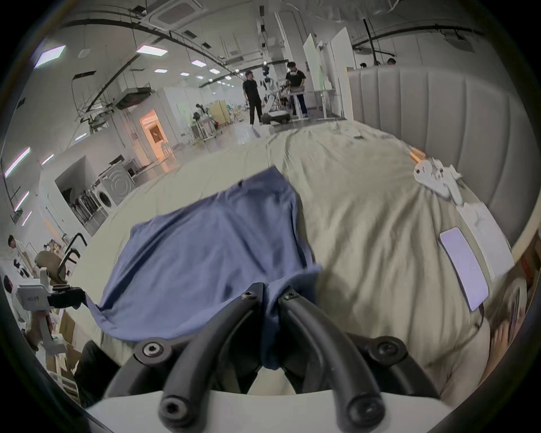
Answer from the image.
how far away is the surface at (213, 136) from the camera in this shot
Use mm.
about 4746 mm
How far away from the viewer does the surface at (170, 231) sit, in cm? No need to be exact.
about 41 cm
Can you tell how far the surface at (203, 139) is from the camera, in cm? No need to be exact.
about 512 cm
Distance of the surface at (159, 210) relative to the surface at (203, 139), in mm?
about 5752 mm
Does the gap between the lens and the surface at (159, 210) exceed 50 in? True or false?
false
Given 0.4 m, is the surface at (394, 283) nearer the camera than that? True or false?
true
